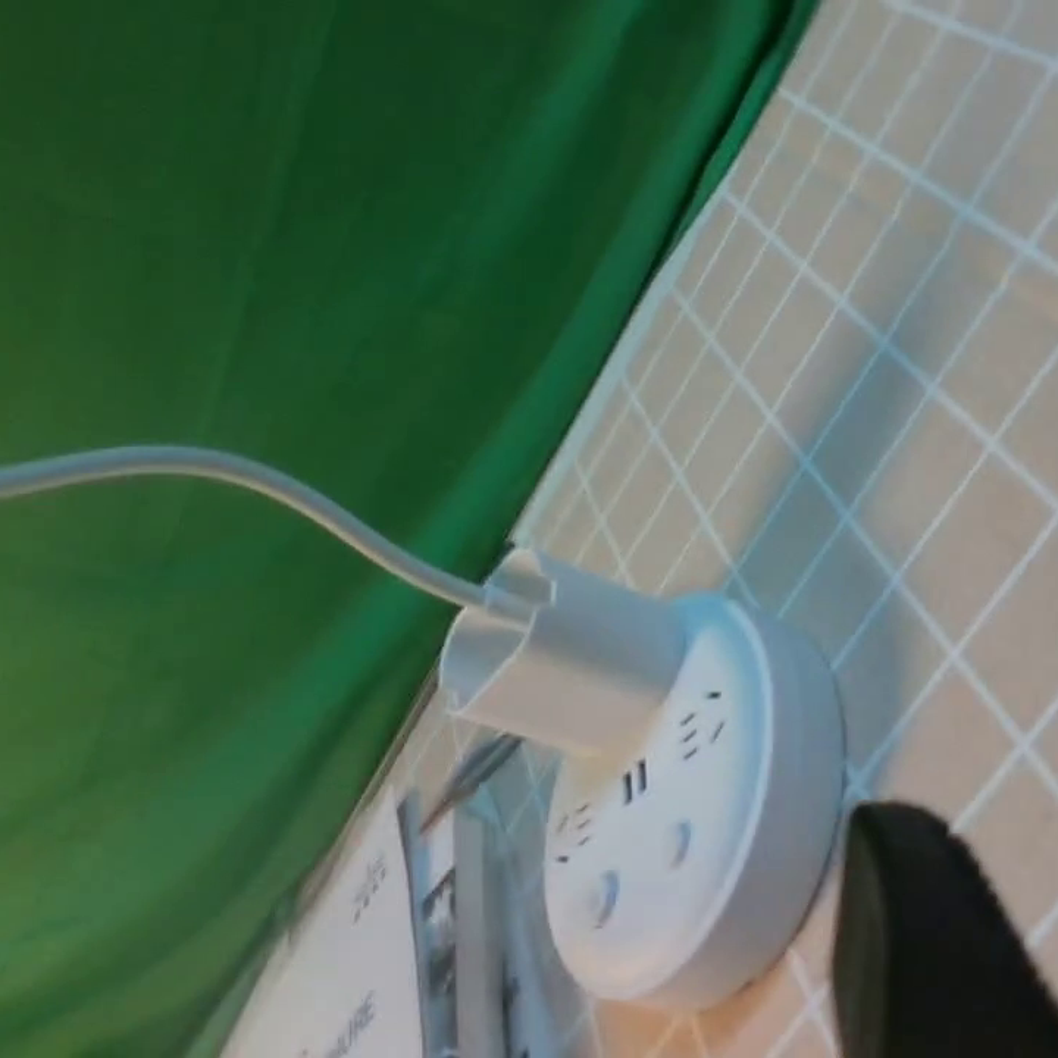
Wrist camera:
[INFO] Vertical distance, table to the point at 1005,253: 0.0 centimetres
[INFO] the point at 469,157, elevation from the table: 10.4 centimetres
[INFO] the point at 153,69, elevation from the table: 24.6 centimetres
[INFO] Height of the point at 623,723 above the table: 3.6 centimetres
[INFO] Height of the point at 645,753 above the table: 3.1 centimetres
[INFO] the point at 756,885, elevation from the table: 2.0 centimetres
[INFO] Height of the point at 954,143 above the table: 0.0 centimetres
